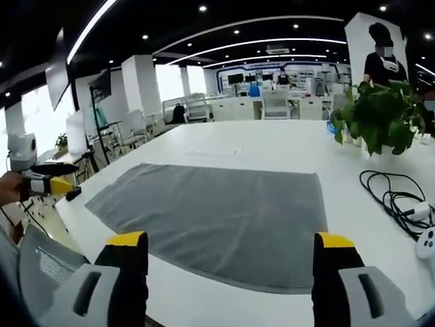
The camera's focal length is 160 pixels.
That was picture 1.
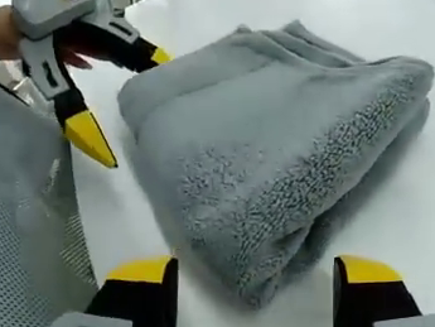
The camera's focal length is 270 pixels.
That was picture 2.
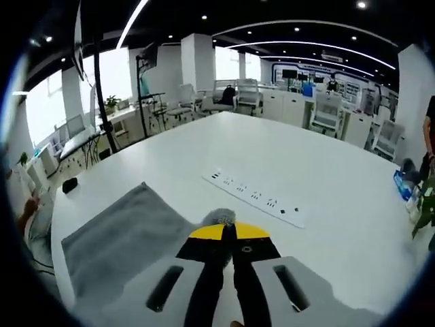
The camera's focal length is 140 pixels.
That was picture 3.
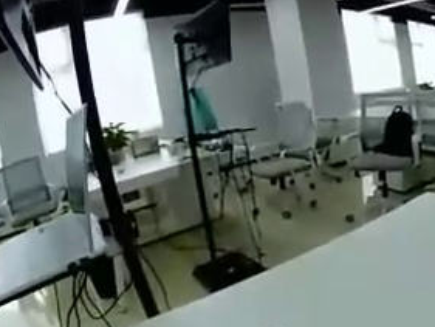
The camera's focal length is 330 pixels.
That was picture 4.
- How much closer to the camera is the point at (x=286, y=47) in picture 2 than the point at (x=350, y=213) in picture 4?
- 238.3 cm
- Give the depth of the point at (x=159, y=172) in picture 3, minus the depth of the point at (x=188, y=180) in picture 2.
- 27.3 cm
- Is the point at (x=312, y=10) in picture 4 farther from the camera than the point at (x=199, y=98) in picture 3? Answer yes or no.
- Yes
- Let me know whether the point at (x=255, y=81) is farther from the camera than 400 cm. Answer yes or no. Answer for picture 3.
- No
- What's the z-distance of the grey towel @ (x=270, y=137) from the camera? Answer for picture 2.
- 13.4 cm
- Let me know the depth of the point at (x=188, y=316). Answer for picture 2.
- 13.9 cm
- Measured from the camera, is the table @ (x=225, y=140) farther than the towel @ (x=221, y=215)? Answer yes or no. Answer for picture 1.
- Yes
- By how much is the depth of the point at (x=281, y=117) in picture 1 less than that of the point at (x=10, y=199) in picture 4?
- 42.0 cm
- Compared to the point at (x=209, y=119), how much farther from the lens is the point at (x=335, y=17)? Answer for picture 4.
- 250.6 cm
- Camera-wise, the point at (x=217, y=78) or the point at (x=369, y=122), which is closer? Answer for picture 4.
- The point at (x=369, y=122)
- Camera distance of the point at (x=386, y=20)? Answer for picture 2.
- 25.9 cm
